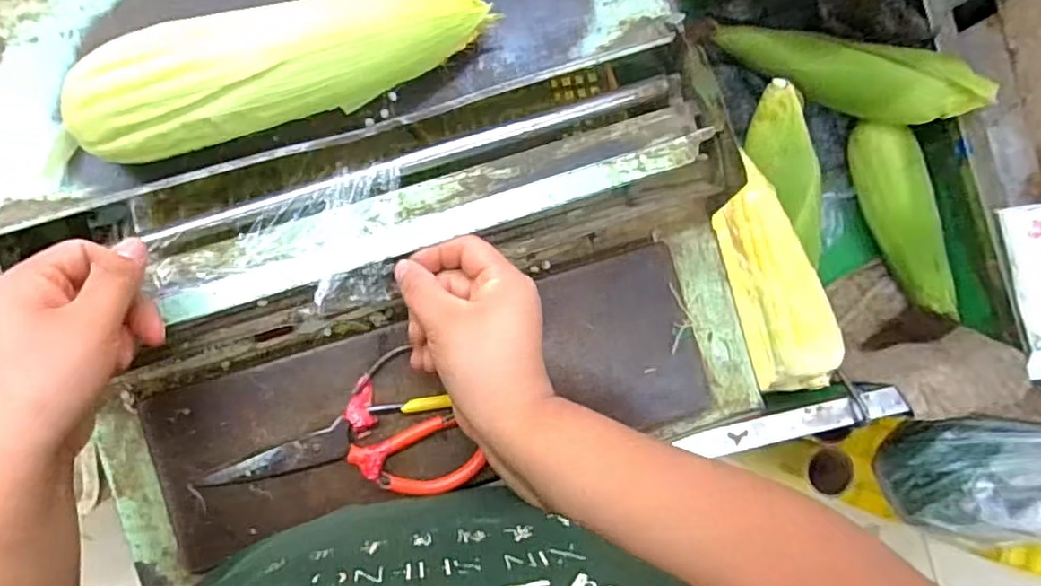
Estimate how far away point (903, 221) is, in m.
0.603
